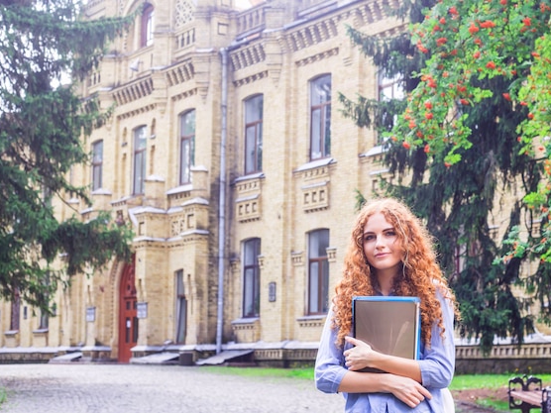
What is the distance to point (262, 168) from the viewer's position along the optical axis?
29131mm

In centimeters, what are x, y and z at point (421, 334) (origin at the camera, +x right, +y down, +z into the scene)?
(52, 45, 376)

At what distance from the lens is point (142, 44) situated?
3527cm

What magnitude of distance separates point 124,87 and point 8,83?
44.4 ft

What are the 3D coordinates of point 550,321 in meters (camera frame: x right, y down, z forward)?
(4.26, 1.78, 16.38)

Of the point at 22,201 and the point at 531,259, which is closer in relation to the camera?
the point at 531,259

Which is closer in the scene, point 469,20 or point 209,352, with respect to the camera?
point 469,20

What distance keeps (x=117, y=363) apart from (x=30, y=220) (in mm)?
12859

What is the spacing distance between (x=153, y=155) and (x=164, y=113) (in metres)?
1.44

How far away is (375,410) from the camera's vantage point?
146 inches

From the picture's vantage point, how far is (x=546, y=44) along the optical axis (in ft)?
33.9

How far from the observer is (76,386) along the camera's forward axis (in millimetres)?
18791

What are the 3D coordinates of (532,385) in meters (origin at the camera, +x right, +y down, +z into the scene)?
(4.16, 2.90, 17.10)

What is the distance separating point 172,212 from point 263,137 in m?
3.82

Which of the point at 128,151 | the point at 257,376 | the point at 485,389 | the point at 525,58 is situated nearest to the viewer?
the point at 525,58

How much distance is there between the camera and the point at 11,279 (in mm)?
20057

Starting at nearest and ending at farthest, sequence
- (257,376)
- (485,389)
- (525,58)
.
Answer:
(525,58) < (485,389) < (257,376)

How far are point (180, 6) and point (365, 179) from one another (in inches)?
411

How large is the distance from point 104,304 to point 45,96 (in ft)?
48.7

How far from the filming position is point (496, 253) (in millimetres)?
16416

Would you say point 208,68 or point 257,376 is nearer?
point 257,376

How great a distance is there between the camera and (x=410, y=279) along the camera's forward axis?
12.5 feet

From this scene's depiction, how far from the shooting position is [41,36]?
67.0ft
